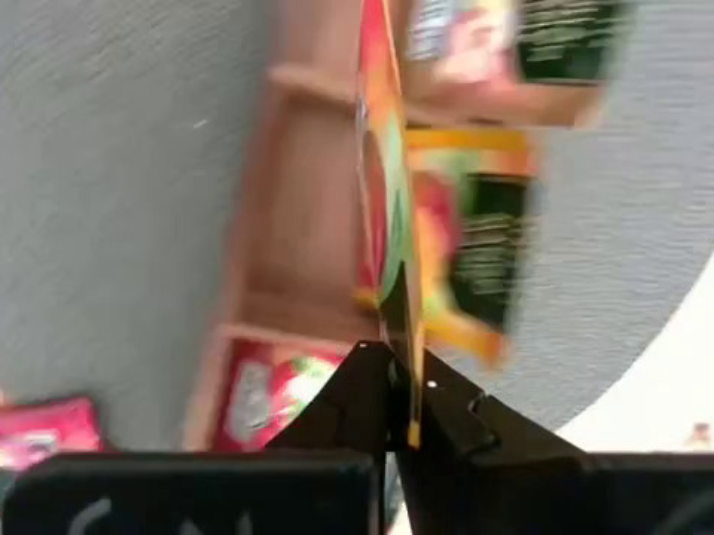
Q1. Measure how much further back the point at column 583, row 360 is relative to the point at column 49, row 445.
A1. ~5.4 cm

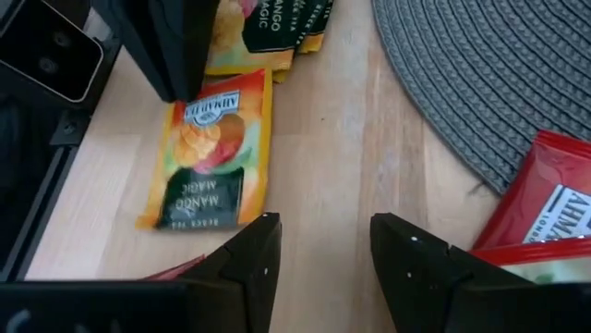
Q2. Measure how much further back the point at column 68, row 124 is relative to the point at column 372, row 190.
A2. ~6.7 cm

